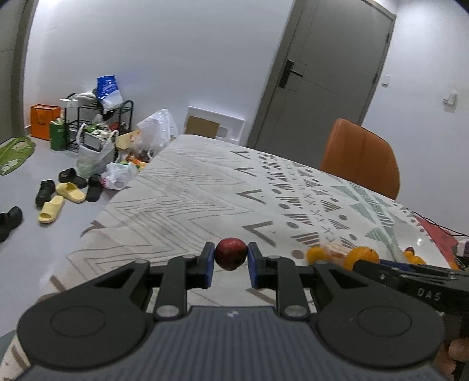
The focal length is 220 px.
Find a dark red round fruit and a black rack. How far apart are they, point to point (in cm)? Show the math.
Dark red round fruit: at (231, 253), depth ≈ 13.4 cm
Black rack: at (103, 117), depth ≈ 144.1 cm
Gap across the image ≈ 122.8 cm
Depth gap = 144.1 − 13.4 = 130.7 cm
Total distance = √(gap across the image² + depth gap²) = √(122.8² + 130.7²) = 179.3 cm
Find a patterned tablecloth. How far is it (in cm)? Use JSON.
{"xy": [190, 190], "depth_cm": 30.0}
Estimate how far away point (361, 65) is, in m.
1.32
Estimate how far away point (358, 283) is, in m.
0.07
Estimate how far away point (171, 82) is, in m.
1.48
